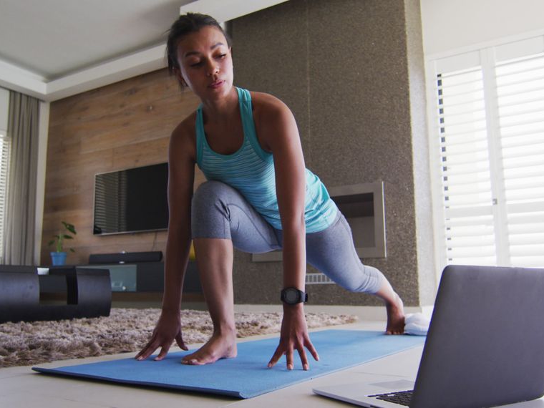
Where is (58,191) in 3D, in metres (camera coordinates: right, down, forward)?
(-2.44, -0.14, 5.69)

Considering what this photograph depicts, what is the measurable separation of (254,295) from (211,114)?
254 cm

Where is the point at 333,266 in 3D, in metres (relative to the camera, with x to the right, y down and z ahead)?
(0.19, 0.19, 1.56)

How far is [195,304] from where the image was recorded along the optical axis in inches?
171

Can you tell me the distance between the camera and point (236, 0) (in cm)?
377

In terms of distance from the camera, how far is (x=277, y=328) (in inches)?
88.3

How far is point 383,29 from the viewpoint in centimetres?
348

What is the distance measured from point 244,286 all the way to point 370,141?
1.37 meters

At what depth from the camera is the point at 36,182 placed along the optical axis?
5.67 metres

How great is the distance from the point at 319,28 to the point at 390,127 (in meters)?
0.97

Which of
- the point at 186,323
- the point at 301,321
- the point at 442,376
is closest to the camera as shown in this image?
the point at 442,376

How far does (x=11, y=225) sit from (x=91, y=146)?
3.91 feet

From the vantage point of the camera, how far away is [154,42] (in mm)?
4956

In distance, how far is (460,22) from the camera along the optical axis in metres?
3.92

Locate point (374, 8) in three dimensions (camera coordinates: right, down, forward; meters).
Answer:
(0.70, -1.35, 3.54)

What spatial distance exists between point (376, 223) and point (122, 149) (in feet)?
9.99

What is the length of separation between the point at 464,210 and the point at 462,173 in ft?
0.86

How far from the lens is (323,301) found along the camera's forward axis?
136 inches

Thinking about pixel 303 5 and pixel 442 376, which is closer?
pixel 442 376

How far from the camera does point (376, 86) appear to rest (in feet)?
11.3

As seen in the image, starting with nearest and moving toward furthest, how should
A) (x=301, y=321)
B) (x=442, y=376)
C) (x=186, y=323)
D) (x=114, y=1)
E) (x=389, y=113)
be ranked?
1. (x=442, y=376)
2. (x=301, y=321)
3. (x=186, y=323)
4. (x=389, y=113)
5. (x=114, y=1)

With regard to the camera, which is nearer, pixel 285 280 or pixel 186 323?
pixel 285 280

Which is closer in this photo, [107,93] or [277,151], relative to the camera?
[277,151]
